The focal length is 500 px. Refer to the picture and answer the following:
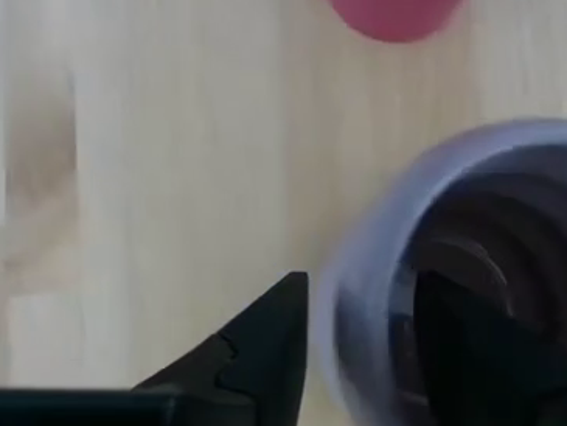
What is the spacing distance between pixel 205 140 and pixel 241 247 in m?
0.079

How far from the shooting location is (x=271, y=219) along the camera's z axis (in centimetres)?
34.6

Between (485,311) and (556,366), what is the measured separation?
0.021 meters

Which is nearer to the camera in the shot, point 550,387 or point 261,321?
point 550,387

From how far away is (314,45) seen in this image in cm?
36.6

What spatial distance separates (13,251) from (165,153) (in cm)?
11.8

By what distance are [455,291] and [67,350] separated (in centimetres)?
30.2

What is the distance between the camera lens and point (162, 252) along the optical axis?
343 millimetres

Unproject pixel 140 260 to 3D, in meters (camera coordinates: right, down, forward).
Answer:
(-0.094, 0.031, 0.342)

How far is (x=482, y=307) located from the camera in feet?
0.280

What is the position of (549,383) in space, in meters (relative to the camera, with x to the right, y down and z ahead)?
(0.033, 0.021, 0.060)

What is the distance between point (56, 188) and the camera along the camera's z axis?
35.2 cm

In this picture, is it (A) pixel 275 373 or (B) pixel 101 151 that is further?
(B) pixel 101 151

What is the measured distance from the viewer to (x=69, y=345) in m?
0.333

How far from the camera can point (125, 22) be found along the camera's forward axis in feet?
1.219

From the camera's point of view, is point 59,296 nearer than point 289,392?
No

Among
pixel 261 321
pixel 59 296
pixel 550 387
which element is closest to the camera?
pixel 550 387

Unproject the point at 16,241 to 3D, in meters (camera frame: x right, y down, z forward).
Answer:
(-0.177, 0.019, 0.346)

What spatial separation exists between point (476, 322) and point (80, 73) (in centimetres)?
35.4

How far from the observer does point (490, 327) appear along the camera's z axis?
0.079 metres

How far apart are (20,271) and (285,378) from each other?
0.314 meters

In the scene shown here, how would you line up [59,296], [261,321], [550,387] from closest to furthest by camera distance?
1. [550,387]
2. [261,321]
3. [59,296]

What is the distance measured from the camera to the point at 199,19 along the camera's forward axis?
370 mm
